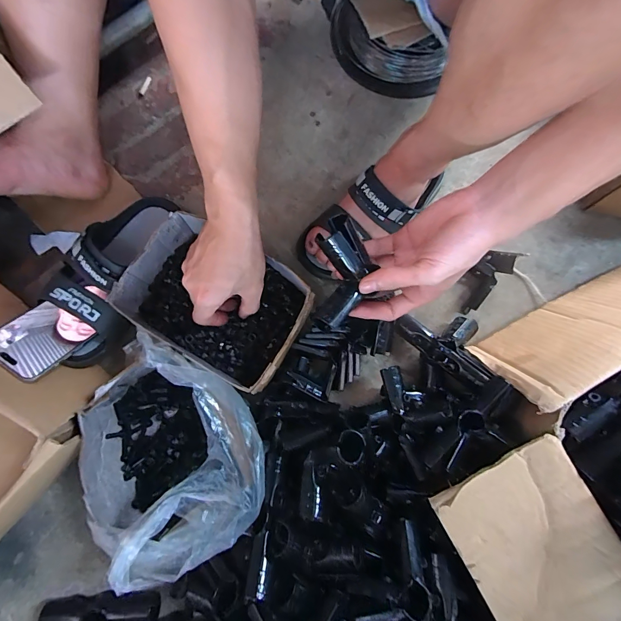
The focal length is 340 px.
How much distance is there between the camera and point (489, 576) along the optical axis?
0.319 m

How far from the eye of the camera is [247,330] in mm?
435

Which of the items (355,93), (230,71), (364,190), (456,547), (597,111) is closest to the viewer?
(597,111)

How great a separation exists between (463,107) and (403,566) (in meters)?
0.424

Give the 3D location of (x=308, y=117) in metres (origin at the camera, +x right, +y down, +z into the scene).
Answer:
(-0.003, -0.312, 0.556)

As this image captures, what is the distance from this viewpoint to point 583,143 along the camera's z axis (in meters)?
0.258

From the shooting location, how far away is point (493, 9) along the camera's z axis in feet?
0.710

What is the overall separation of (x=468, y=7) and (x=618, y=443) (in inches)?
14.96

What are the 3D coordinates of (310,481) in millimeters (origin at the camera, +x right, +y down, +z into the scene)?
(0, 179, 360)

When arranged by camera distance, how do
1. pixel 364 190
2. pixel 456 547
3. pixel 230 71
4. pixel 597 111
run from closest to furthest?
pixel 597 111 → pixel 230 71 → pixel 456 547 → pixel 364 190

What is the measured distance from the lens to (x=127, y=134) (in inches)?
21.84

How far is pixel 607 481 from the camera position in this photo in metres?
0.300

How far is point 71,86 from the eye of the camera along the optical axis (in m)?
0.418

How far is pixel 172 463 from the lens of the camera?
1.413 ft

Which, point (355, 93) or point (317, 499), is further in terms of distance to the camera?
point (355, 93)

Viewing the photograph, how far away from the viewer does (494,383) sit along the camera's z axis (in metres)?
0.391

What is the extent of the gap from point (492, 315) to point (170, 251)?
0.452 metres

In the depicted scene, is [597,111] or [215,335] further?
[215,335]

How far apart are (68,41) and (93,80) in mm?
51

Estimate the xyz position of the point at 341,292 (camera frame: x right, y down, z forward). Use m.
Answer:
(0.030, -0.017, 0.327)

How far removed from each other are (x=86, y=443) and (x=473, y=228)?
45.7 cm

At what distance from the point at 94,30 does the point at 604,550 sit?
751 millimetres

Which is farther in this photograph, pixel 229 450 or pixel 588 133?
pixel 229 450
